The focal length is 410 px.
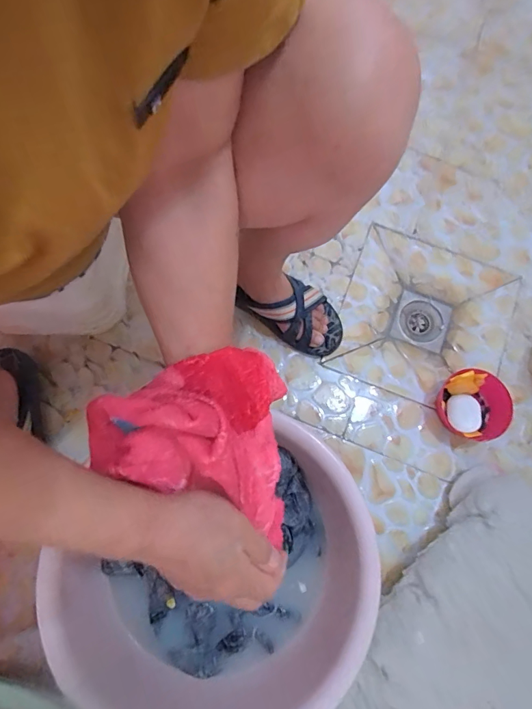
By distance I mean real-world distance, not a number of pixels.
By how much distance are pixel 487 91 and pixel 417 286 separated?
0.454m

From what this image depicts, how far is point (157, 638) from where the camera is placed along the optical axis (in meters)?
0.554

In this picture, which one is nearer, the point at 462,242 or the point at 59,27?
the point at 59,27

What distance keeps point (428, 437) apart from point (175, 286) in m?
0.538

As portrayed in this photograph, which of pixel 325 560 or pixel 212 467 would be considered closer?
pixel 212 467

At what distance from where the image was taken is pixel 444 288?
76.4 centimetres

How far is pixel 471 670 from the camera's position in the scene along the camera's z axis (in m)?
0.521

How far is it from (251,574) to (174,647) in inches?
13.63

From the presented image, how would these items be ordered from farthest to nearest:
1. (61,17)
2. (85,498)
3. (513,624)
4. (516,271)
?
(516,271) → (513,624) → (85,498) → (61,17)

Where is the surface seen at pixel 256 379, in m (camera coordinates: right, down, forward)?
(-0.007, 0.021, 0.332)

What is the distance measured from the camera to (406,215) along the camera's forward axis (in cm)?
78.4

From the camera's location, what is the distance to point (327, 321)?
28.19 inches

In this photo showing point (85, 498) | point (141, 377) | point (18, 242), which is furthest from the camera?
point (141, 377)

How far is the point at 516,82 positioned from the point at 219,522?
1026 millimetres

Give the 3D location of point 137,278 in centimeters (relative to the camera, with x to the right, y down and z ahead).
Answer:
(-10.5, -6.2, 33.7)

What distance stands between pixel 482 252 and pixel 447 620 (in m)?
0.615

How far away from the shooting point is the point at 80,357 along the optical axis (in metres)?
0.700

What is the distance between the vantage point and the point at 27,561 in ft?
2.023

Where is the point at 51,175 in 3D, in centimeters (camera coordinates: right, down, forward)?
(-10.0, -8.3, 19.3)

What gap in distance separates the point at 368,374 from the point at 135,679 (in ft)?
1.778

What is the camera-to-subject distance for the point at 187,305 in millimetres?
333

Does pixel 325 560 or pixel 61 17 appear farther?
pixel 325 560

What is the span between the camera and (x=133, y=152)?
0.207m
